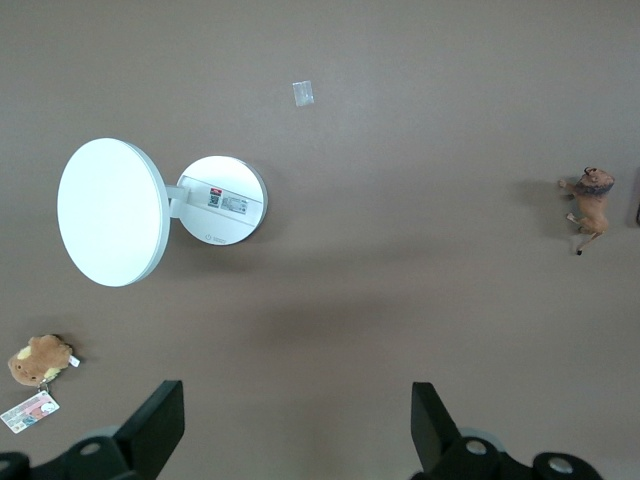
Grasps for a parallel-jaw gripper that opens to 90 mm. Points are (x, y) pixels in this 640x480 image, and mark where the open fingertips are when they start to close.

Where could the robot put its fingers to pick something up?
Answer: [[569, 219], [615, 194]]

